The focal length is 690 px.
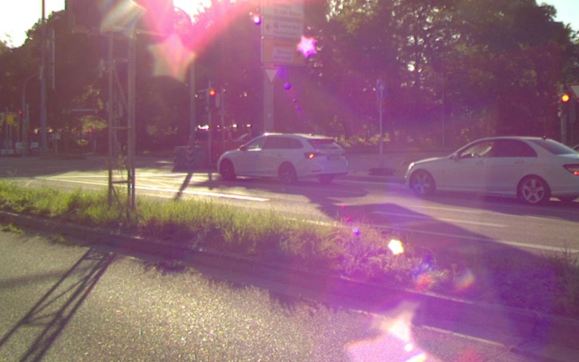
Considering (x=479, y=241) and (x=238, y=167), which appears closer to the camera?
(x=479, y=241)

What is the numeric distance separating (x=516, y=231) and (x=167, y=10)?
5.96 m

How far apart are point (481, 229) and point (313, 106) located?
60.6m

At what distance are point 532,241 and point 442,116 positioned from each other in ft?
210

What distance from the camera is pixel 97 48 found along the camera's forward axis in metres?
63.2

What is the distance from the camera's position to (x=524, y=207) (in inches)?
553

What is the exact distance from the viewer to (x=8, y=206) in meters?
11.5

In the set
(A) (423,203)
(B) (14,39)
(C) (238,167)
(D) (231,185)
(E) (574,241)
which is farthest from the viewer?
(B) (14,39)

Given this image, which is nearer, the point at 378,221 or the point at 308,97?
the point at 378,221

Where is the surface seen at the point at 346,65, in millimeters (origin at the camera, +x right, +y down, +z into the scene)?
(5952, -11511, 69979)

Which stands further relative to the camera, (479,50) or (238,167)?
(479,50)

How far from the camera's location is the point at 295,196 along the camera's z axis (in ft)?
52.3

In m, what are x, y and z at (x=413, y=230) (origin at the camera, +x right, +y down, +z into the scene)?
(1.81, 0.70, 10.14)

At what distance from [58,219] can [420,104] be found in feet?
203

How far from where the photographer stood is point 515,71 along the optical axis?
245 ft

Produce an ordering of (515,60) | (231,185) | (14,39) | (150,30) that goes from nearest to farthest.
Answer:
(150,30)
(231,185)
(14,39)
(515,60)

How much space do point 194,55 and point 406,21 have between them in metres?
21.8

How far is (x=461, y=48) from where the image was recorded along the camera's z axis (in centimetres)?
7657

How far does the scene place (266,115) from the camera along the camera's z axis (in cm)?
6717

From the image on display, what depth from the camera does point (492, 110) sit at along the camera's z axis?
74.1m

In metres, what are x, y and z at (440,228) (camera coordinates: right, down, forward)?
(2.25, 0.68, 10.31)

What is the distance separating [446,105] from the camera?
234 feet

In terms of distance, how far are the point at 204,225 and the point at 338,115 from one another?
212 feet
